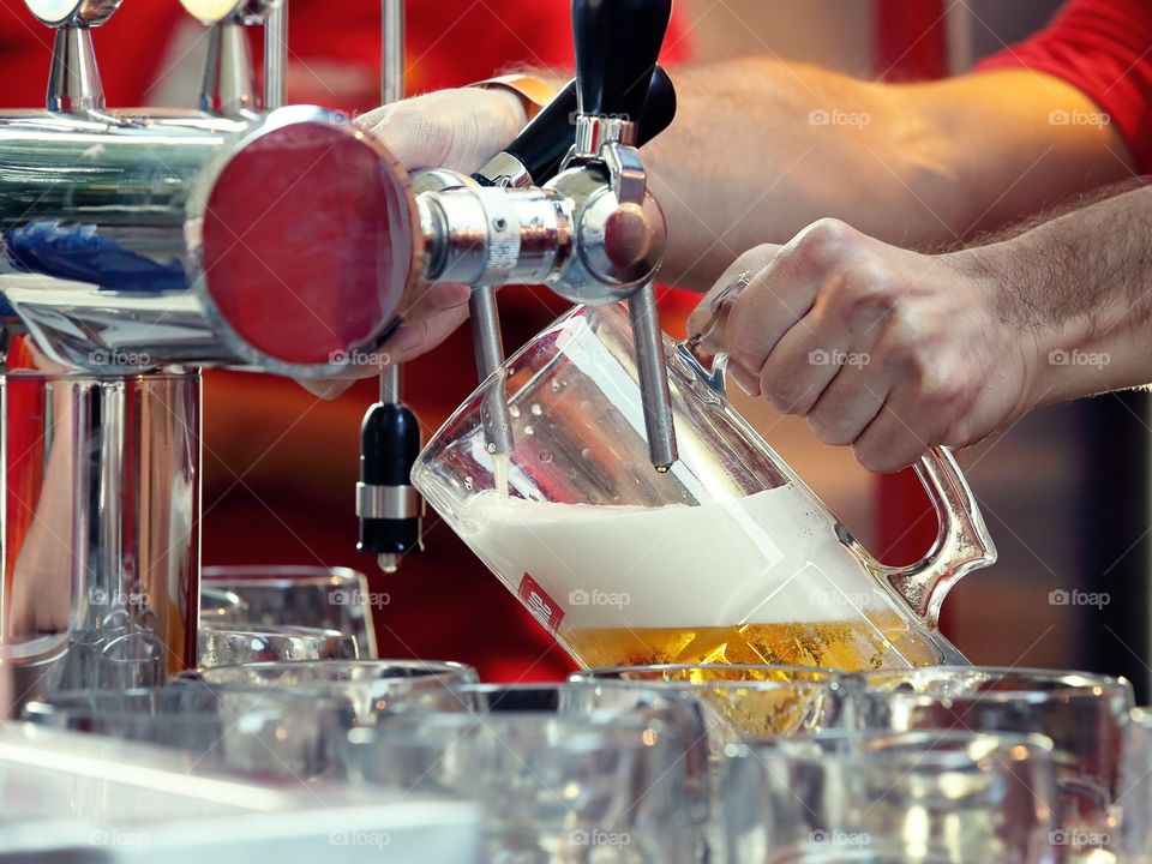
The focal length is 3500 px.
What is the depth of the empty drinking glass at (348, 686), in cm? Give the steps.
Opposite edges: (182, 679), (479, 679)
Actual span ≈ 8.5 cm
Span in pixels = 479 - 182 = 297 px
Depth = focal length * actual span / span in pixels = 3500 * 8.5 / 297 = 100.2 cm
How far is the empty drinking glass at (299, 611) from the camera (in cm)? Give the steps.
Opposite edges: (198, 618), (371, 608)
Actual span ≈ 6.9 cm
Span in pixels = sqrt((371 - 198)^2 + (618 - 608)^2) = 173 px
Depth = focal length * actual span / span in pixels = 3500 * 6.9 / 173 = 139.6 cm
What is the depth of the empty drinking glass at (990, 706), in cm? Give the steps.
Opposite edges: (852, 724), (1121, 760)
Actual span ≈ 7.6 cm
Span in pixels = sqrt((1121 - 852)^2 + (760 - 724)^2) = 271 px
Depth = focal length * actual span / span in pixels = 3500 * 7.6 / 271 = 98.2 cm
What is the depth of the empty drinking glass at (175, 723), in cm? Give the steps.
Opposite edges: (26, 705), (341, 764)
Actual span ≈ 8.7 cm
Span in pixels = sqrt((341 - 26)^2 + (764 - 705)^2) = 320 px
Depth = focal length * actual span / span in pixels = 3500 * 8.7 / 320 = 95.2 cm
